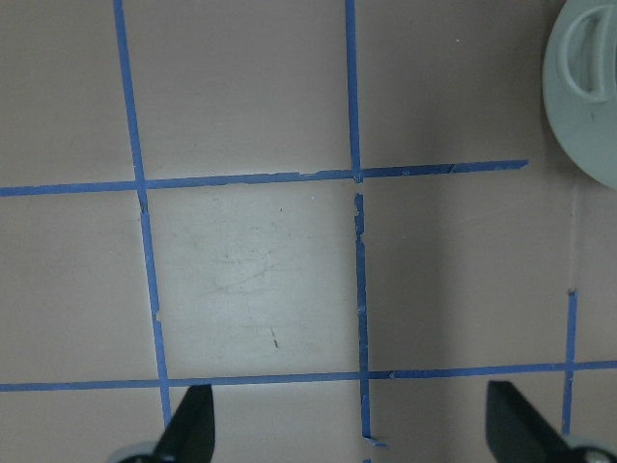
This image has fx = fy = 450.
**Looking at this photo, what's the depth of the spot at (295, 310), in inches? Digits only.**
20.3

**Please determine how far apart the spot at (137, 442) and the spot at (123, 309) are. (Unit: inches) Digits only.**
6.8

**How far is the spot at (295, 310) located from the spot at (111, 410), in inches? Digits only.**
10.3

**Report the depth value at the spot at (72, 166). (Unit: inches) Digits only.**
19.3

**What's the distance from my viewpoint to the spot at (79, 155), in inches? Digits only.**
19.3

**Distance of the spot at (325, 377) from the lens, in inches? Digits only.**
20.8

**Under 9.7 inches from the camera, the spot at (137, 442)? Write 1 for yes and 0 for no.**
0

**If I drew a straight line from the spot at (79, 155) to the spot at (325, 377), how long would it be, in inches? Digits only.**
14.7

